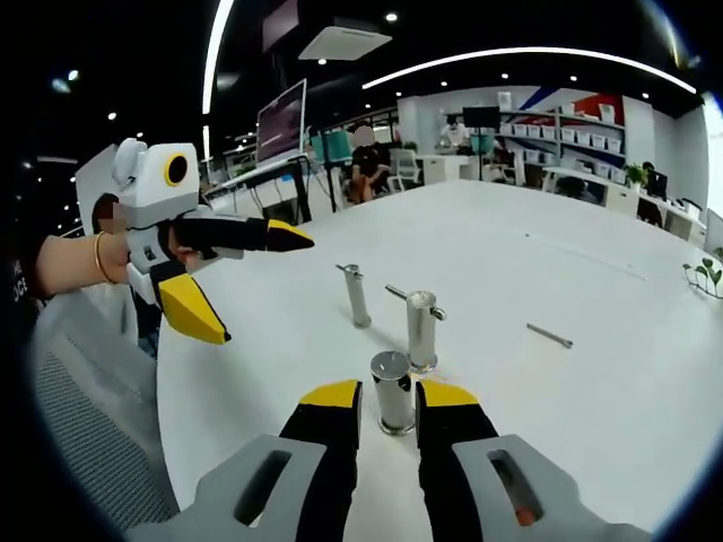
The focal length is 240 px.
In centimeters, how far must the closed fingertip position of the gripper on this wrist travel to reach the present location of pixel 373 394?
4.4

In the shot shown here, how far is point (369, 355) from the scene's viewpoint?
19.6 centimetres

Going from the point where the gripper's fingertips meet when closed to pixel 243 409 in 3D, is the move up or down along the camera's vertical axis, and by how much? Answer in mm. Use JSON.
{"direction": "down", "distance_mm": 46}

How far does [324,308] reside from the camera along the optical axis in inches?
10.23

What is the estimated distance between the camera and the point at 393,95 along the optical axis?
4.737 meters

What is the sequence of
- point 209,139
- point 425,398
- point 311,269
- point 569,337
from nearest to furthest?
point 425,398 → point 569,337 → point 311,269 → point 209,139

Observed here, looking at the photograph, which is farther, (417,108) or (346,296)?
(417,108)

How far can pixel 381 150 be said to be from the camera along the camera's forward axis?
7.609ft

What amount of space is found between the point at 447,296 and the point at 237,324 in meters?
0.247

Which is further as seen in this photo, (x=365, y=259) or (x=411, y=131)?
(x=411, y=131)

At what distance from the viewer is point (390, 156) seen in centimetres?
245.3

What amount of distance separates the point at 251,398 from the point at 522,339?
23.9 cm

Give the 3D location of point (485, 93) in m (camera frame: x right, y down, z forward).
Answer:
(2.467, -4.161, 3.875)

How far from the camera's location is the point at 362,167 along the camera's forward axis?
2.210 metres

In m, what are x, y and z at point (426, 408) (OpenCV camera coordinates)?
(0.018, 0.049, 0.078)

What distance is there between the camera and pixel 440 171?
10.760 feet

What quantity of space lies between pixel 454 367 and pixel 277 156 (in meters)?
0.759

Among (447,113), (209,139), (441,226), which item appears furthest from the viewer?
(447,113)

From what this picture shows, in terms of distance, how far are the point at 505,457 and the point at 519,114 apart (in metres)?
5.953

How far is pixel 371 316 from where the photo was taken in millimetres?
241

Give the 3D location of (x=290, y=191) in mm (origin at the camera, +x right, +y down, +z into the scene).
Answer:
(-766, -742, 1938)

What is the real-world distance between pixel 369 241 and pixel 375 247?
36mm

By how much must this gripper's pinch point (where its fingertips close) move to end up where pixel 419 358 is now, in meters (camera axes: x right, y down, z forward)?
(0.027, 0.000, 0.041)

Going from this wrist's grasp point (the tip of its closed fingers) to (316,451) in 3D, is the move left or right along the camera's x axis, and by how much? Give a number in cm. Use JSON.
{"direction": "left", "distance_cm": 2.2}

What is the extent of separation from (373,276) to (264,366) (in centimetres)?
17.6

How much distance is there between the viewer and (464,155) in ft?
12.848

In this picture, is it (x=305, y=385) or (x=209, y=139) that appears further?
(x=209, y=139)
